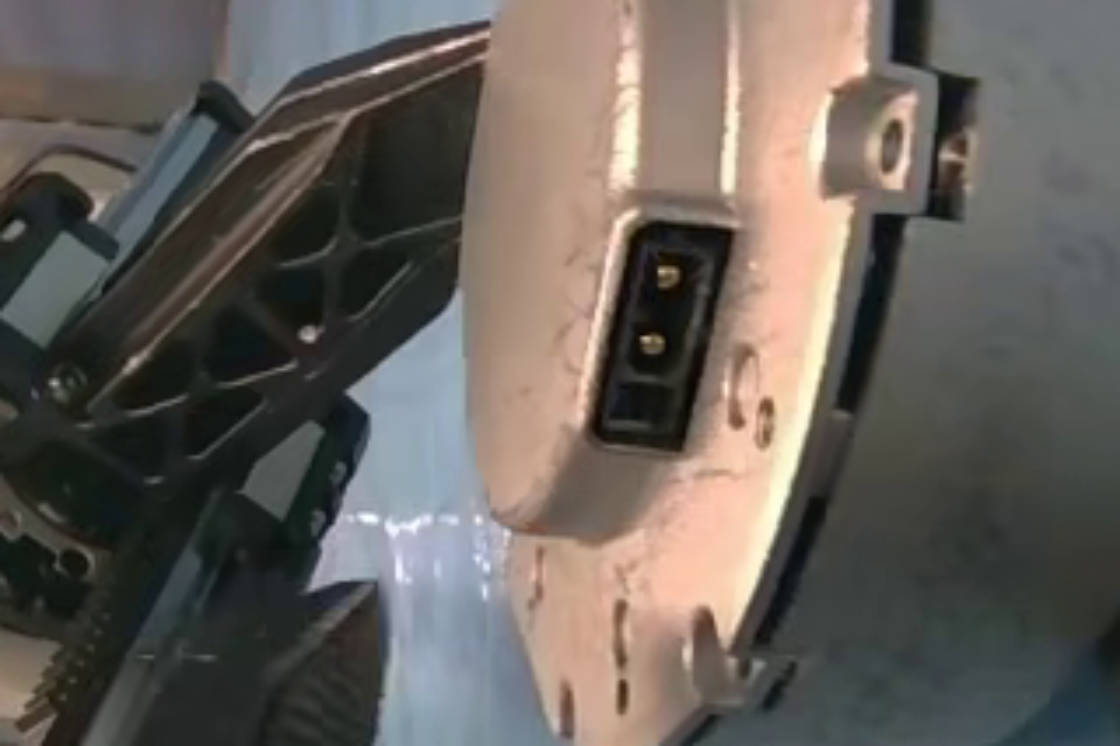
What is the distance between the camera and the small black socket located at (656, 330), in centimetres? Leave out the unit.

9.7

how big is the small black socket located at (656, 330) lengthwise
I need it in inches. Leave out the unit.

0.7

